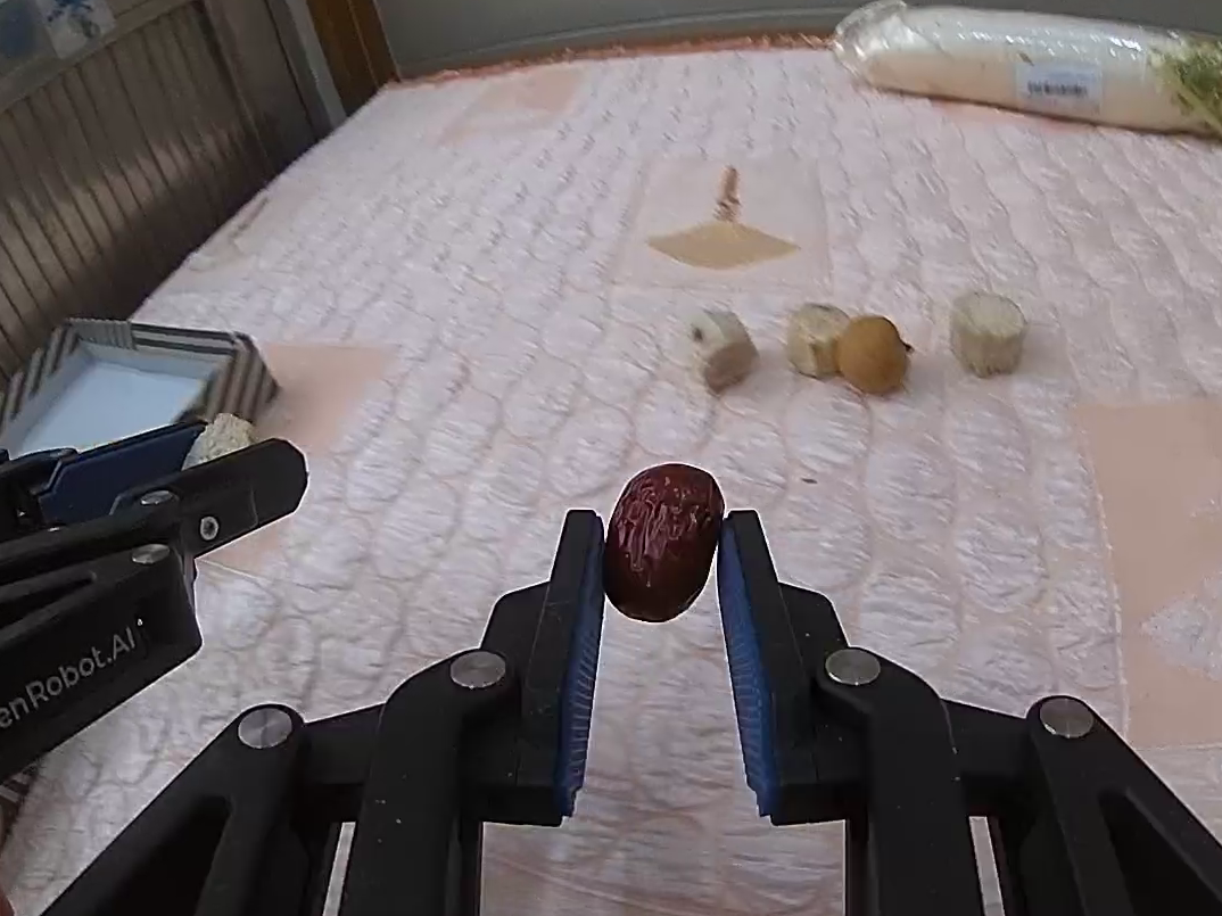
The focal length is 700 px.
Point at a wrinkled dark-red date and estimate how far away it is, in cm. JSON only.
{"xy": [670, 511], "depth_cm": 11.4}
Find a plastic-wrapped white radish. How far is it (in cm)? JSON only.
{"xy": [1119, 74], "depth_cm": 34.2}
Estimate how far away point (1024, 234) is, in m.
0.306
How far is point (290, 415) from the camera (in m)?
0.296
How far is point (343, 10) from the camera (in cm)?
74.0
